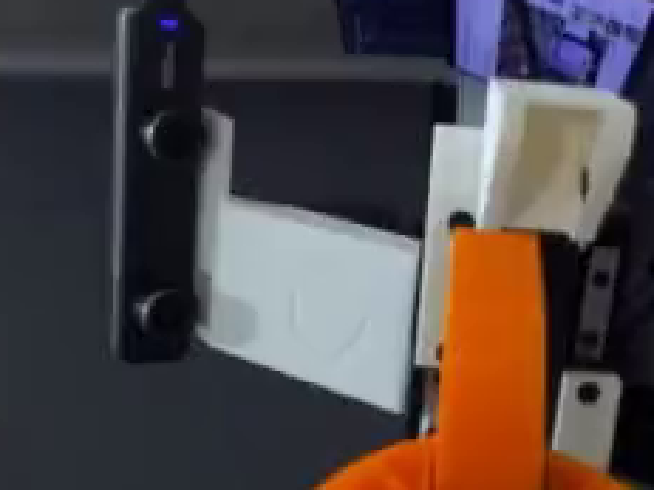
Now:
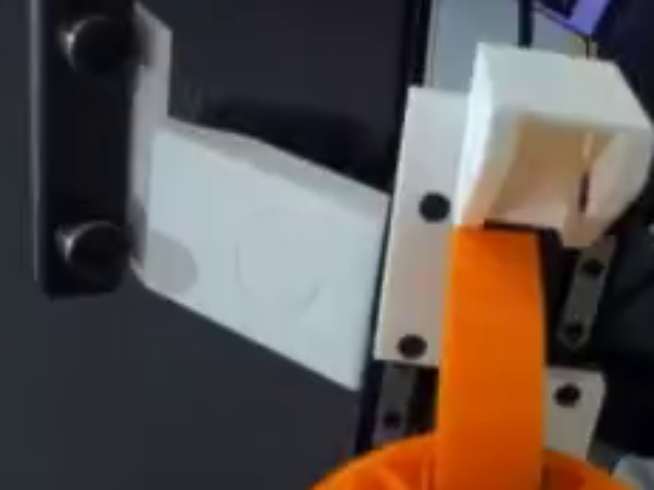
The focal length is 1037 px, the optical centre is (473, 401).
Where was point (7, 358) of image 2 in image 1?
[71, 484]
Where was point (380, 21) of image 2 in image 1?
[409, 138]
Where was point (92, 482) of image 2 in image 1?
out of view
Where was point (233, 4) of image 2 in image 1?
[269, 135]
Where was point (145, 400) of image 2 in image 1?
out of view
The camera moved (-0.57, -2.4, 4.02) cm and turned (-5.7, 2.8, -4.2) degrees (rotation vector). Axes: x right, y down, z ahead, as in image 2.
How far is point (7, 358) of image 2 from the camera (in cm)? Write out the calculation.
Match in image 1: (71, 484)
Lens distortion: small
Without the rotation = (71, 484) rotated by (5.7, -2.8, 4.2) degrees = (11, 349)
Parallax in y = 349 - 358 = -9 px, too small to triangulate
Estimated depth: about 250.2 cm
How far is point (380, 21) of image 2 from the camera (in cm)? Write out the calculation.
Match in image 1: (409, 138)
Lens distortion: small
Without the rotation = (409, 138) rotated by (5.7, -2.8, 4.2) degrees = (379, 18)
Parallax in y = 18 - 21 = -3 px, too small to triangulate
Estimated depth: about 299.8 cm
